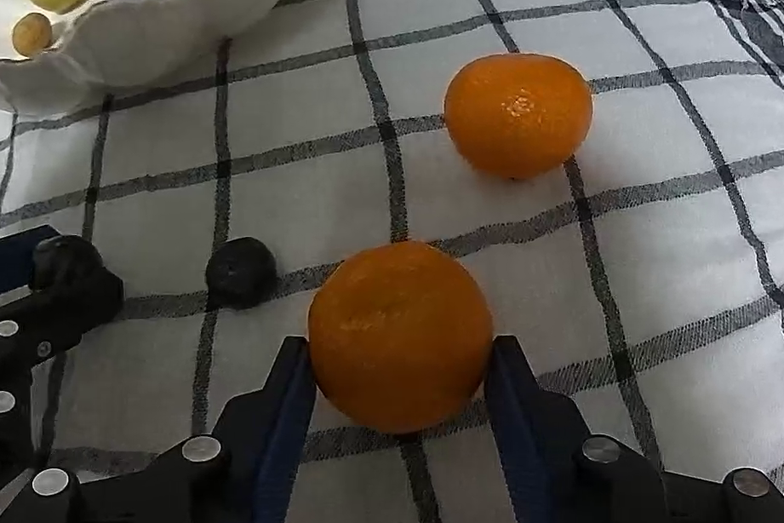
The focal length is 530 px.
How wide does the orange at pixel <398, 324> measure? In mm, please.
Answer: 41
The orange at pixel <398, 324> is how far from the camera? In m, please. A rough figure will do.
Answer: 0.11
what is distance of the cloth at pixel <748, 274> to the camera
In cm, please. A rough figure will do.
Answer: 14
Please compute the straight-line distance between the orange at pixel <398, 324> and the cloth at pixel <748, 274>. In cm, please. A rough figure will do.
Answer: 12
